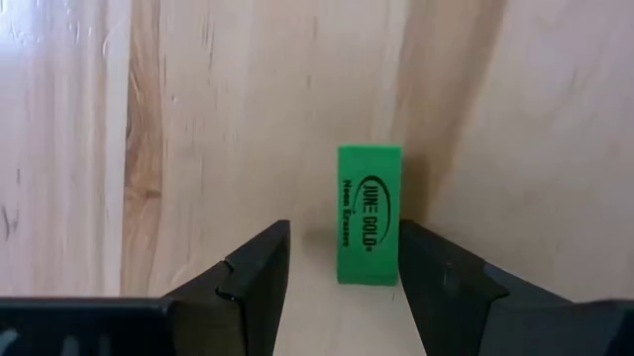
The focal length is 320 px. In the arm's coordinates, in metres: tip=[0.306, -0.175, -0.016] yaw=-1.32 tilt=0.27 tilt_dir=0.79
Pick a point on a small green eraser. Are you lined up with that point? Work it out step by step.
Small green eraser: at (369, 227)
Going straight down, the gripper lands at: (348, 236)
Offset right in the picture ~ 0.007 m
Offset up in the picture ~ 0.007 m
Picture right, in the arm's axes = (cos(yaw), sin(yaw)) = (cos(-1.32), sin(-1.32)) = (0.248, -0.969)
Picture up, in the arm's axes = (-sin(yaw), cos(yaw)) = (0.969, 0.248)
Move = offset right * picture right + offset up * picture up = 0.007 * (0.248, -0.969) + 0.007 * (0.969, 0.248) = (0.009, -0.005) m
Target = tip + move = (0.306, -0.175) + (0.009, -0.005) = (0.315, -0.180) m
Length of the move = sqrt(0.009**2 + (-0.005)**2) = 0.010 m
Lined up (within 0.02 m)? 0.010 < 0.02, so yes
